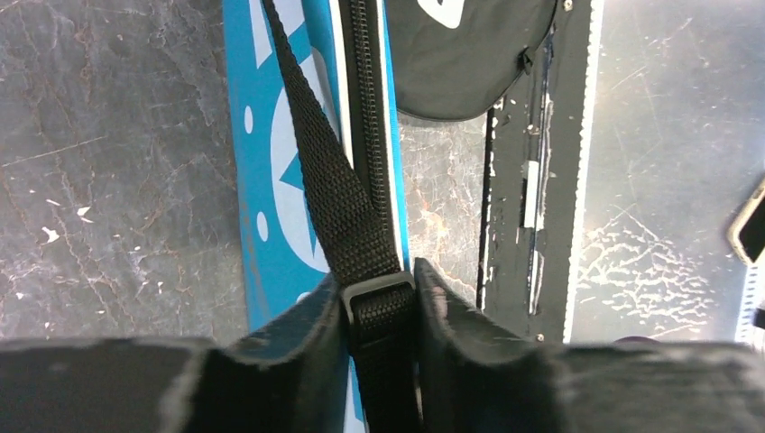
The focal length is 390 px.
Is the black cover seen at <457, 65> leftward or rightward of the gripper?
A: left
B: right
B
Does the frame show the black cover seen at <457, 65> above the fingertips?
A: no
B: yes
B
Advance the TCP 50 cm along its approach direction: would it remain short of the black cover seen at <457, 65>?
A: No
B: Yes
A
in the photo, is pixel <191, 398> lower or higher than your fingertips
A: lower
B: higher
A
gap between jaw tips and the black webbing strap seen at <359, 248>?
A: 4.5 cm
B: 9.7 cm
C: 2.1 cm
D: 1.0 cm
A
